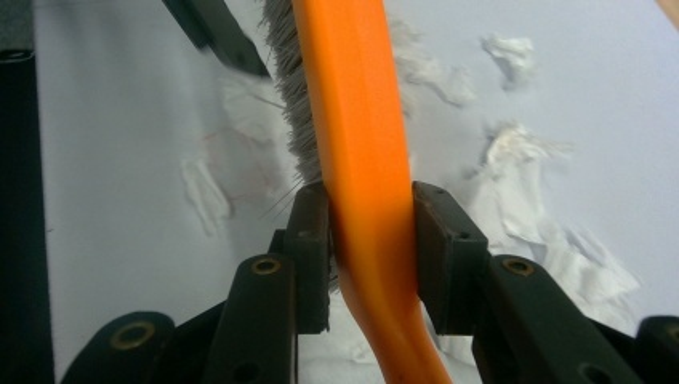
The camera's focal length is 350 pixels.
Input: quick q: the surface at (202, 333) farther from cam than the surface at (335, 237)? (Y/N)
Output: N.
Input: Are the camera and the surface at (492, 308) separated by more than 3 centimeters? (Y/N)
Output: Y.
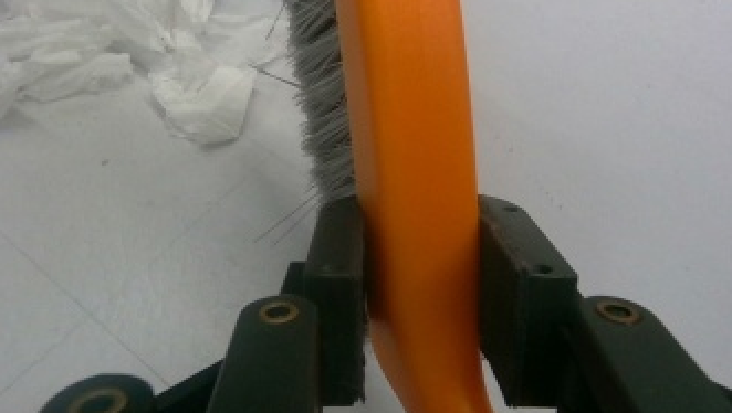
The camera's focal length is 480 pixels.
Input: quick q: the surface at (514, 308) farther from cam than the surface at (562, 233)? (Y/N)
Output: N.
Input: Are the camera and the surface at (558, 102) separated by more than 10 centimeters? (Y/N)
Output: Y.
